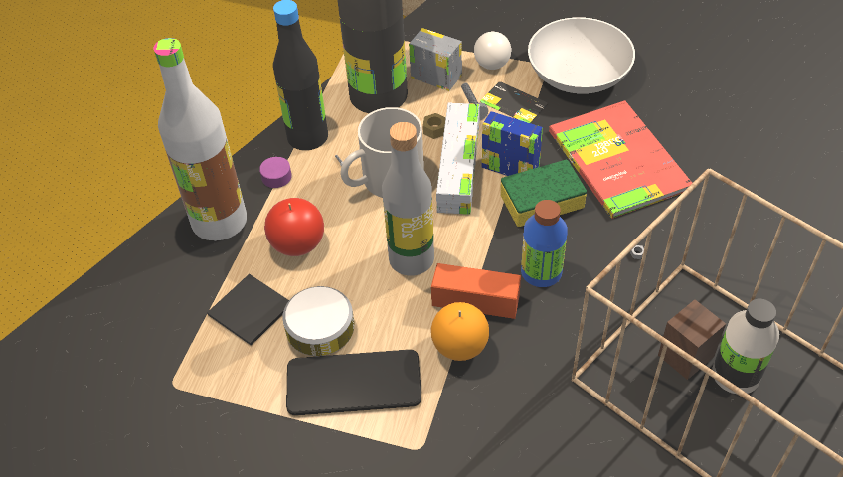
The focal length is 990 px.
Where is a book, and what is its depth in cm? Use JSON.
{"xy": [619, 159], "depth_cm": 137.4}
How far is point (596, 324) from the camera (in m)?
1.216
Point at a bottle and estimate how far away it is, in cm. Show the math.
Location: (408, 206)
Endpoints: (382, 201), (431, 196)
Apparent size = √((431 - 382)² + (201 - 196)²) = 49 px
Real size ≈ 5.8 cm
Depth = focal length × real size / apparent size = 990 × 5.8 / 49 = 117.2 cm
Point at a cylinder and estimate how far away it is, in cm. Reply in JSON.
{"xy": [275, 172], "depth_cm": 136.8}
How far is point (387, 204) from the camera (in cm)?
118.1
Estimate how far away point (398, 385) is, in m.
1.162
